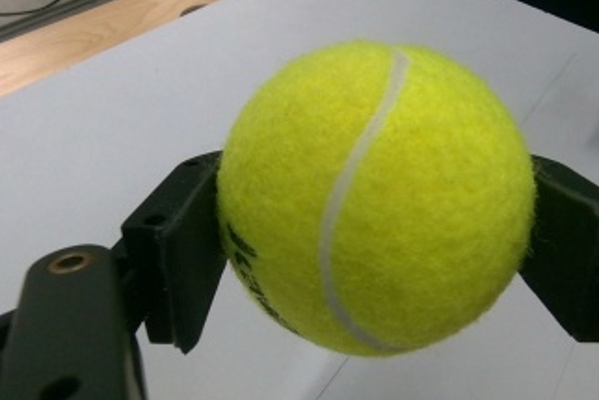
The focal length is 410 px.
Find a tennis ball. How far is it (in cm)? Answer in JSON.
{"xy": [376, 183], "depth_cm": 5.6}
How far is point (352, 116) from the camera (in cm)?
5.8
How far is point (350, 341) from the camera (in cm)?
6.9
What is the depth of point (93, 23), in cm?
38.7
